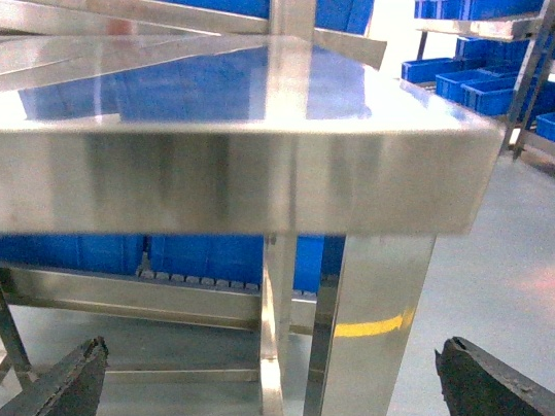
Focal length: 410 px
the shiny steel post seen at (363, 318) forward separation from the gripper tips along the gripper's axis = 7.6 cm.
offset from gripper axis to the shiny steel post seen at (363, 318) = 5.1 cm right, 5.1 cm down.
